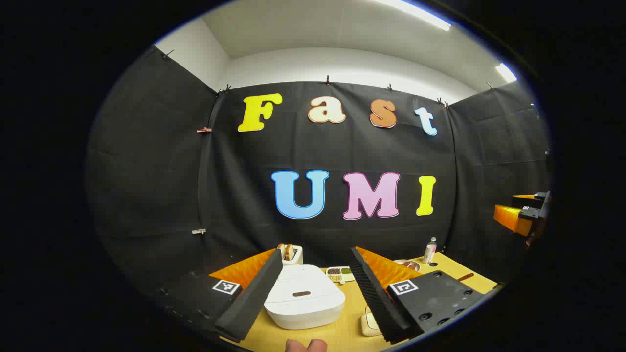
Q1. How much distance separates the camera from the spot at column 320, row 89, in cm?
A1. 92.2 cm

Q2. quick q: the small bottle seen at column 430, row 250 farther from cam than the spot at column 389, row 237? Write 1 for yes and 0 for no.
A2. 0

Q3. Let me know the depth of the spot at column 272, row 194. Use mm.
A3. 866 mm

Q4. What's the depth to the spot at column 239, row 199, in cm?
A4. 86.0 cm

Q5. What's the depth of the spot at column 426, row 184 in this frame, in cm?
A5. 84.8 cm

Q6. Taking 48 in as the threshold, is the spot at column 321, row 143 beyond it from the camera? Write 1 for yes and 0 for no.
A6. 0

